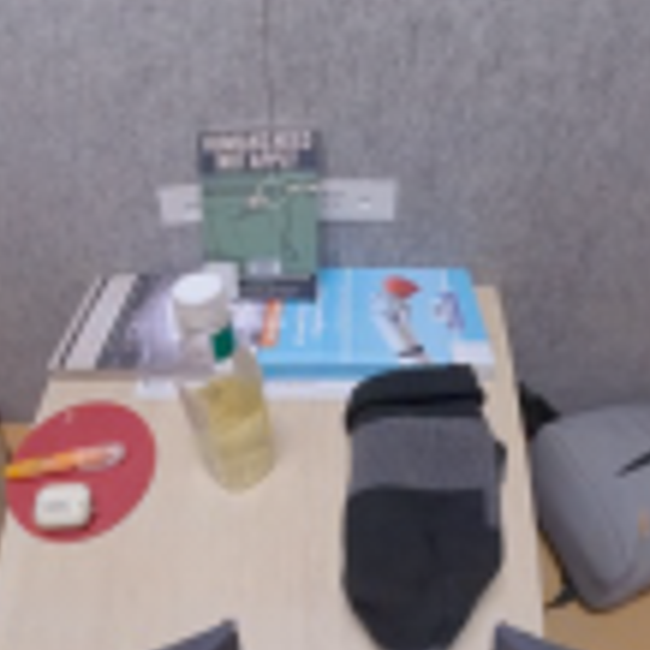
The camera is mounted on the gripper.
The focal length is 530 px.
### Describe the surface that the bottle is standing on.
a light wooden tabletop

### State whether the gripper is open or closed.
open

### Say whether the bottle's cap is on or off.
on

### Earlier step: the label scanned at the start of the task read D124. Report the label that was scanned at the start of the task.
D124

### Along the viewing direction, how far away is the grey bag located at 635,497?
around 0.558m

